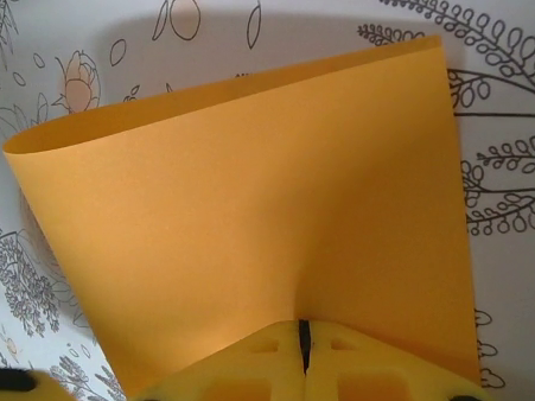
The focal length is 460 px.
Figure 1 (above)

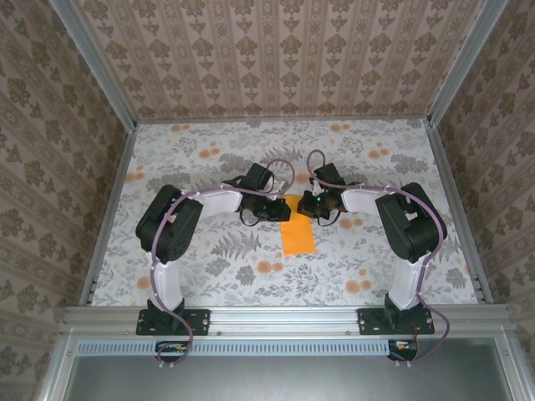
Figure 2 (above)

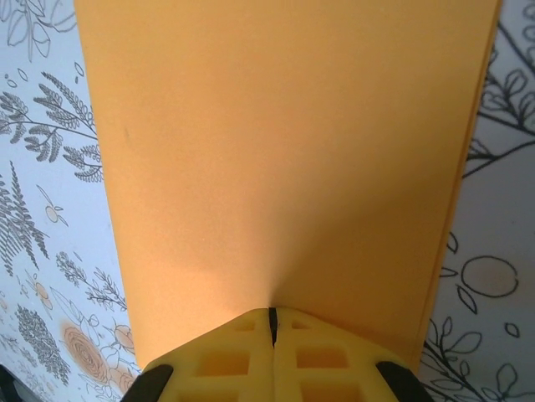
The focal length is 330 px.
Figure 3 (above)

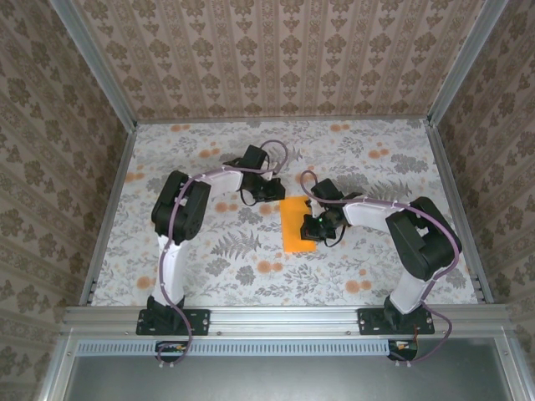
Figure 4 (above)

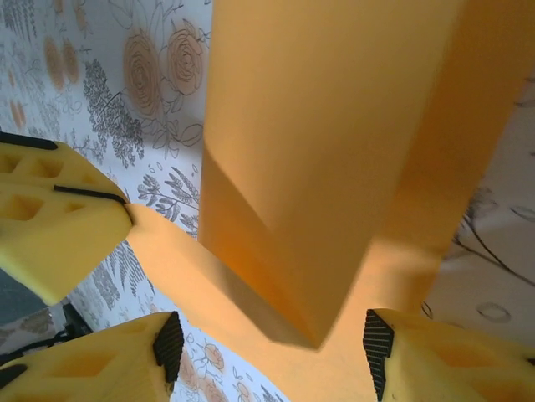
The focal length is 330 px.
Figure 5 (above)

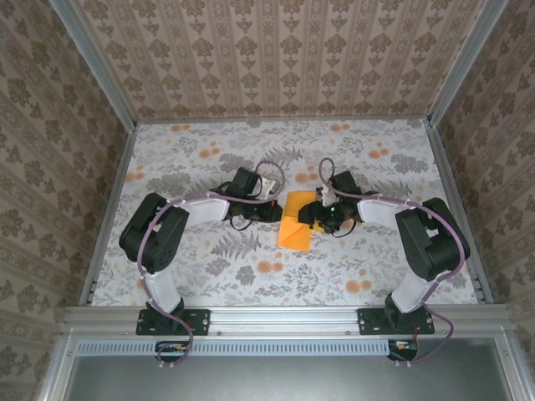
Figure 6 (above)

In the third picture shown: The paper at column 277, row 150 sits seventy-three millimetres from the camera.
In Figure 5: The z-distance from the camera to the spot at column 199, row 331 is one hundred ninety-seven millimetres.
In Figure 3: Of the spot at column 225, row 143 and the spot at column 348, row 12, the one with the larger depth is the spot at column 225, row 143.
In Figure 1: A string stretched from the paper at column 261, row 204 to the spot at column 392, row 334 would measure thirty-two millimetres.
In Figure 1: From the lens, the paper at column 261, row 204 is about eighty-five millimetres away.
